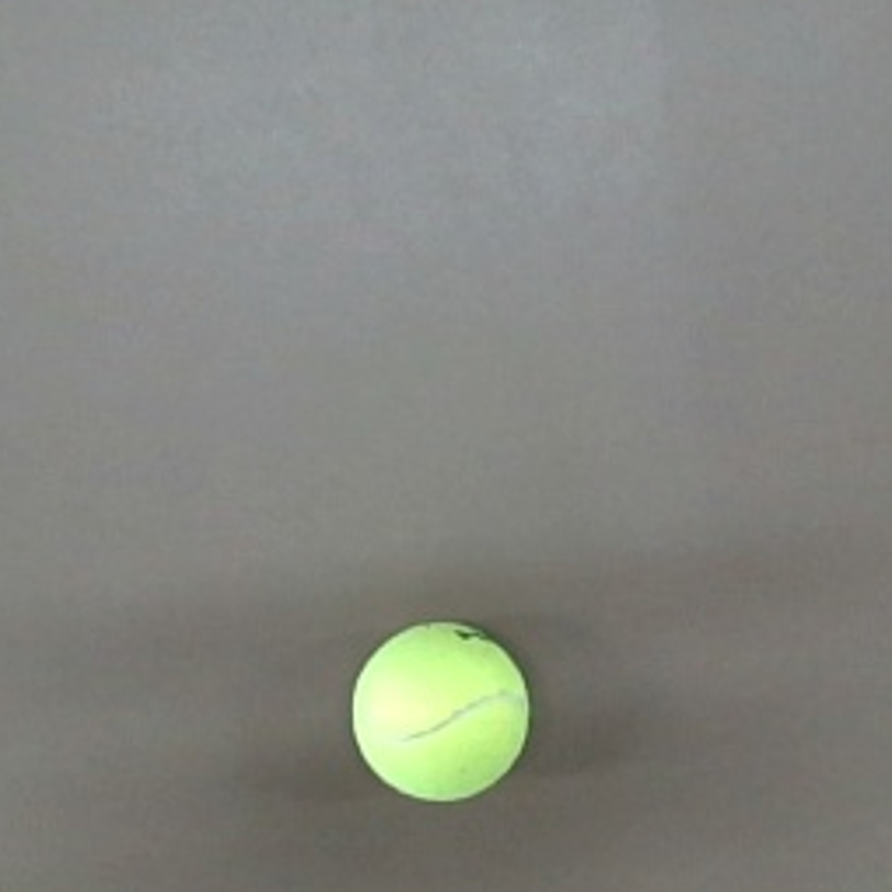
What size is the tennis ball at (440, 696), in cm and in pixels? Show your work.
Actual span ~ 6.8 cm
Opposite edges: (440, 624), (440, 799)
Span in pixels = 799 - 624 = 175 px
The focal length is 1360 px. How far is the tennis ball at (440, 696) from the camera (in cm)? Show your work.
Depth = focal length * actual span / span in pixels = 1360 * 6.8 / 175 = 52.8 cm
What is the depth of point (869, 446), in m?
0.551
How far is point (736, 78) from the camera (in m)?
0.531
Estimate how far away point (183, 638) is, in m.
0.563
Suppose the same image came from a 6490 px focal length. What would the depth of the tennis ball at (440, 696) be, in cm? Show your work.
Depth = focal length * actual span / span in pixels = 6490 * 6.8 / 175 = 252.2 cm
